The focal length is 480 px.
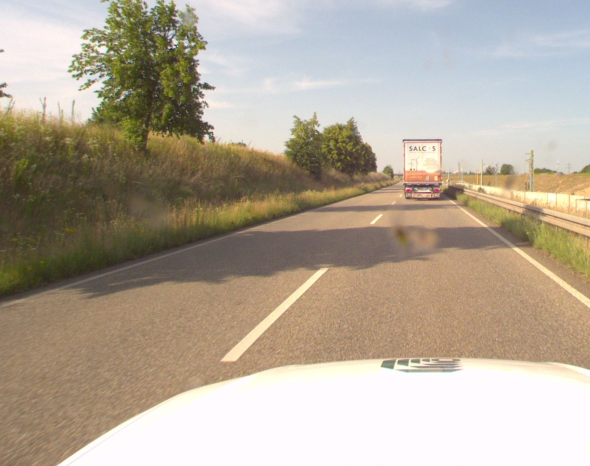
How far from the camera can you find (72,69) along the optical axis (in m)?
22.1

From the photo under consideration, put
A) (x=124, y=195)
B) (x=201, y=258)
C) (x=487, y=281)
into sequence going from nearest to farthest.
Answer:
(x=487, y=281), (x=201, y=258), (x=124, y=195)

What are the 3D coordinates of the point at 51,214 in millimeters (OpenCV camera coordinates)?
(-5942, -586, 14391)

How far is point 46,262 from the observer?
8.62 m

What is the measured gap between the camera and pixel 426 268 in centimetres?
794

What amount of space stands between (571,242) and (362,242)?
4.84 m

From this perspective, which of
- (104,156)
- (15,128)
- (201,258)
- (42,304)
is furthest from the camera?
(104,156)

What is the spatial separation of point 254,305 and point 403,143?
83.4 feet

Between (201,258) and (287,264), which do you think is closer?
(287,264)

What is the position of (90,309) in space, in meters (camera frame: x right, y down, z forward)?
(-2.29, 0.84, 6.70)

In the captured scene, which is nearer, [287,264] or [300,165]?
[287,264]

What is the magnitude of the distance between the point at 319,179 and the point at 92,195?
115 ft

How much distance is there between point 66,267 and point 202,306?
12.0 feet

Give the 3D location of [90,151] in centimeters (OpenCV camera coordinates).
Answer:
(-659, -284, 1845)

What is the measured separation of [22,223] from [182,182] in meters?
9.40

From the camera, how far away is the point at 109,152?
20.8 metres

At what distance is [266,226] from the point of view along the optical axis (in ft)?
55.2

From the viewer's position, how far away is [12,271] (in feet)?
26.9

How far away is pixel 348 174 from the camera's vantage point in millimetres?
75122

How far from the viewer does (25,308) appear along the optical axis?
706cm

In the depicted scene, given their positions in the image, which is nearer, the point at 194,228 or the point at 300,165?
the point at 194,228

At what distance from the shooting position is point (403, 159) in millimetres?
30321

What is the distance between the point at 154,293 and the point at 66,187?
956 cm
